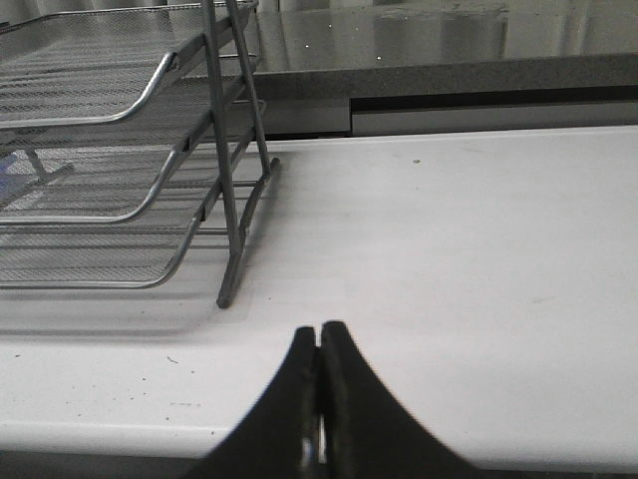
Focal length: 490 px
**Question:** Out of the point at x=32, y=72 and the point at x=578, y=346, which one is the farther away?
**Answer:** point at x=32, y=72

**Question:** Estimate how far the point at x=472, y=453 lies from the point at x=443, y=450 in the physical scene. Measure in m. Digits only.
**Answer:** 0.24

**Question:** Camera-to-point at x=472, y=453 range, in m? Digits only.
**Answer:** 0.28

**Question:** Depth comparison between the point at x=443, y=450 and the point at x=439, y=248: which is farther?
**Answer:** point at x=439, y=248

